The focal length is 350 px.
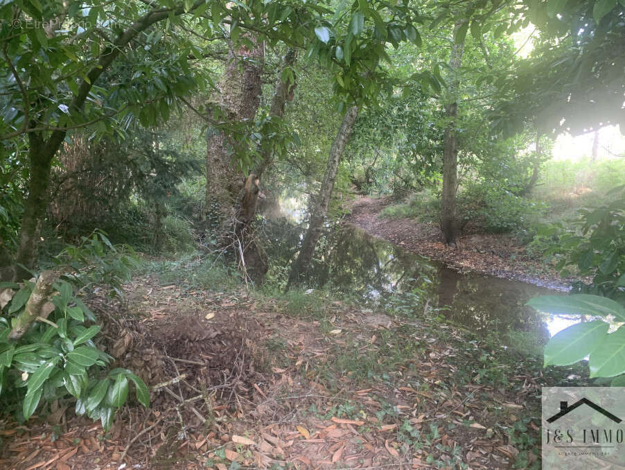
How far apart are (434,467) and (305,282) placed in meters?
4.40

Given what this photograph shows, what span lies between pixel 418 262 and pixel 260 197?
5.16m

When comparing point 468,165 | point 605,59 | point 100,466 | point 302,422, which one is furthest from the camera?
point 468,165

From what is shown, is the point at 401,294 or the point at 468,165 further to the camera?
the point at 468,165

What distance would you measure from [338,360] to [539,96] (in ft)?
10.1

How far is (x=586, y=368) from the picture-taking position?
3225mm

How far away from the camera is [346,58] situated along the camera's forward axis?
1338 mm

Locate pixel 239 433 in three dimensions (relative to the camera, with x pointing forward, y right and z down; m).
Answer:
(2.22, -0.46, 1.26)

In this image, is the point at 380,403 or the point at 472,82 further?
the point at 472,82

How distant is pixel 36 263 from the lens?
210 cm

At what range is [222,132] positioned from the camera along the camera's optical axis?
2707 mm

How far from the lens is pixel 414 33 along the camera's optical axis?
155cm

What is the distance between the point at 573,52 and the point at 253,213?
14.4ft

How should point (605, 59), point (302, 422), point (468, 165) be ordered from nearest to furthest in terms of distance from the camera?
point (302, 422), point (605, 59), point (468, 165)

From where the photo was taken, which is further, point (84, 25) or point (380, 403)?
point (380, 403)

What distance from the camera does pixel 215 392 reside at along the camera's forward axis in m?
2.46

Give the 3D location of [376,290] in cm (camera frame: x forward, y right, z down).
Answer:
(687, 126, 108)

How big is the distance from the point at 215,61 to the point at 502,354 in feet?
26.2

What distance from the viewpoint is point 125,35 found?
6.19 feet

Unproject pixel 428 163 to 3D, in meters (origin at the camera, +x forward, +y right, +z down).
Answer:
(11.02, 3.65, -2.23)

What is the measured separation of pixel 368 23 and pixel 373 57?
288cm

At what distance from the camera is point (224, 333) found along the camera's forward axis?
9.82ft

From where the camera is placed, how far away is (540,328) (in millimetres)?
5113
